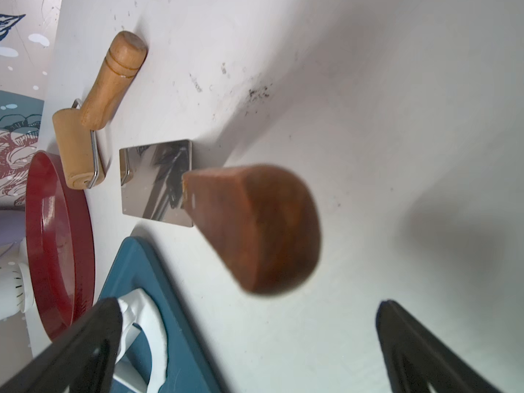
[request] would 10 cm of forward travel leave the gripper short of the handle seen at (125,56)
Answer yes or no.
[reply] yes
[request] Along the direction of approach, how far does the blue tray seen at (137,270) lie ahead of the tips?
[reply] 13 cm
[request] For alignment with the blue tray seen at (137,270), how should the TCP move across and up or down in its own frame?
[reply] left: 13 cm / down: 12 cm
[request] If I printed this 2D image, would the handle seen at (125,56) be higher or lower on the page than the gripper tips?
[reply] higher
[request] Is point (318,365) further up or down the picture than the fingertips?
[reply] down
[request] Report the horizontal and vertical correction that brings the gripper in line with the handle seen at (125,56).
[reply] left: 13 cm / up: 8 cm
